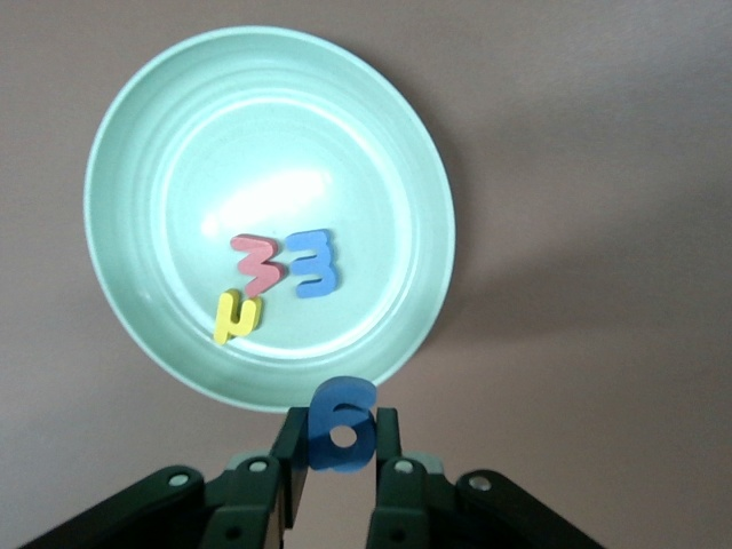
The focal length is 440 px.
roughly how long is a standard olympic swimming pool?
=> An olympic swimming pool is 50 metres long.
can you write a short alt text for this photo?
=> A black robot gripper holds a blue foam character beside a pale green plate with three small colourful pieces on it.
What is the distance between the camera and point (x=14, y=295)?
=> approximately 29.2 cm
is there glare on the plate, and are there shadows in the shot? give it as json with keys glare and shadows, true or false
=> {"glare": true, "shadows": true}
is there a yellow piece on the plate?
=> Yes, there's a yellow piece on the plate.
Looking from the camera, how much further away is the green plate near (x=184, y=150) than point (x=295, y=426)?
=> approximately 9.9 cm
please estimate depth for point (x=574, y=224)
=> approximately 23.0 cm
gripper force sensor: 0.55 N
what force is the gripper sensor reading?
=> 0.55 N
